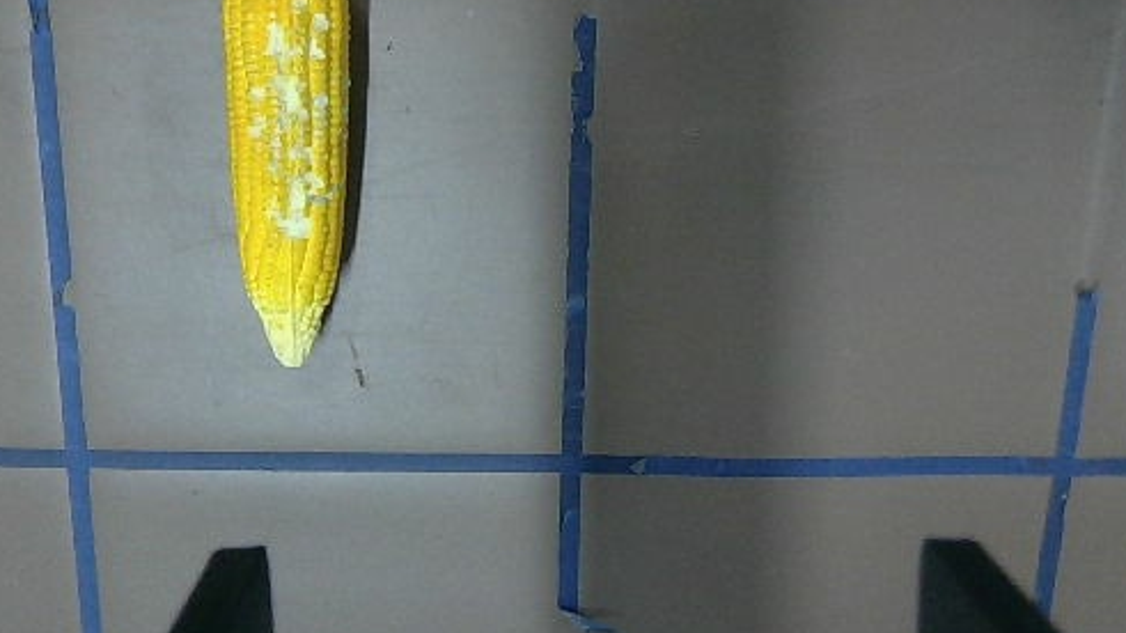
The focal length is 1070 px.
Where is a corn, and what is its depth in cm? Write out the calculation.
Location: (285, 10)
Edge pixels: (230, 155), (345, 155)
Apparent size = 345 - 230 = 115 px
Physical size ≈ 4.7 cm
Distance from the camera = focal length × physical size / apparent size = 1070 × 4.7 / 115 = 43.7 cm
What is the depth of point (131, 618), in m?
0.55
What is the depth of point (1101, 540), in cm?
53.9
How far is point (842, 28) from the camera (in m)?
0.47
